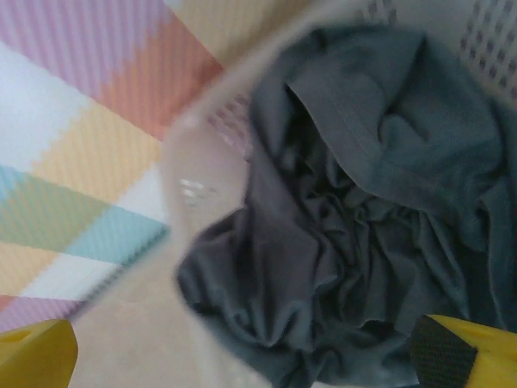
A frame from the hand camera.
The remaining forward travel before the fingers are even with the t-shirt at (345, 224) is 12.1 cm.
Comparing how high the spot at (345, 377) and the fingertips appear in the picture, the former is lower.
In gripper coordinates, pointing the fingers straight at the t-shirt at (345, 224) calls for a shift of 6.5 cm right and 3.3 cm down.
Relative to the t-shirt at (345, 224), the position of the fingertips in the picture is lower.
